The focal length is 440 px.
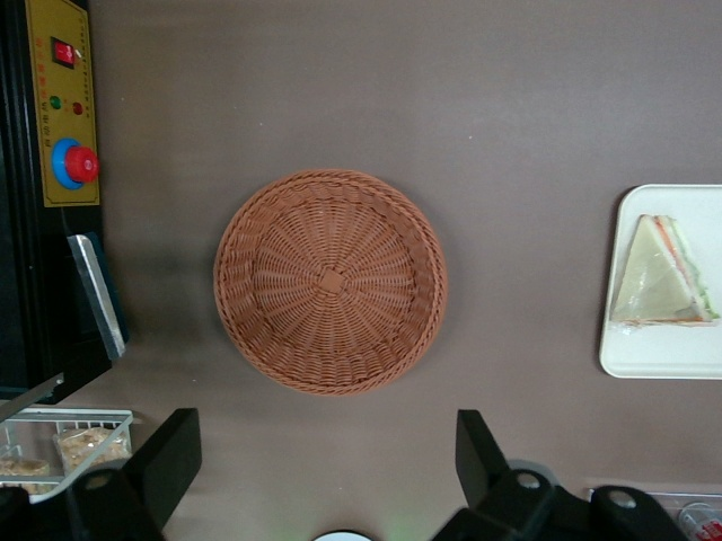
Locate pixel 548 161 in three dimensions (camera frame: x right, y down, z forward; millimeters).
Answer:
(235, -146, 554)

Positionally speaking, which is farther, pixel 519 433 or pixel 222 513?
pixel 222 513

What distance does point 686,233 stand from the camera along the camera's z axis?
567mm

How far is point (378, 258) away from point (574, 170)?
274 mm

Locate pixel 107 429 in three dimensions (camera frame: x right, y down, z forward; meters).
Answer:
(-0.379, 0.227, 0.643)

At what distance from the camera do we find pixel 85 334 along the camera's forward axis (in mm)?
544

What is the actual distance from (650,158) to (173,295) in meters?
0.657

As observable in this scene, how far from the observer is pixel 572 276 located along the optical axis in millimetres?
587

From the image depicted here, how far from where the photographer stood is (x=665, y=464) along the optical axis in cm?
64.4

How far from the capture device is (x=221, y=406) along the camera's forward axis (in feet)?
2.134

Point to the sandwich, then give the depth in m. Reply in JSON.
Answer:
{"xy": [661, 277], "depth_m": 0.567}

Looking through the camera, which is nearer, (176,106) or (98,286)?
(98,286)

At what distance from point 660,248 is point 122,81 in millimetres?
726

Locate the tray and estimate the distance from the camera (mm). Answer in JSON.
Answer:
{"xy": [666, 352], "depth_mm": 603}

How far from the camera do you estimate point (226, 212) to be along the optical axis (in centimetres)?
58.5

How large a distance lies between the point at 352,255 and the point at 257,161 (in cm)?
17.3

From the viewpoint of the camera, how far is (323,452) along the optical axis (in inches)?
26.07

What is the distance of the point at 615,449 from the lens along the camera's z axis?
0.642m

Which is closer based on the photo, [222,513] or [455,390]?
[455,390]

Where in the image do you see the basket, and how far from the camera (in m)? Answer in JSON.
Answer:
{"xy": [329, 280], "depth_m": 0.586}
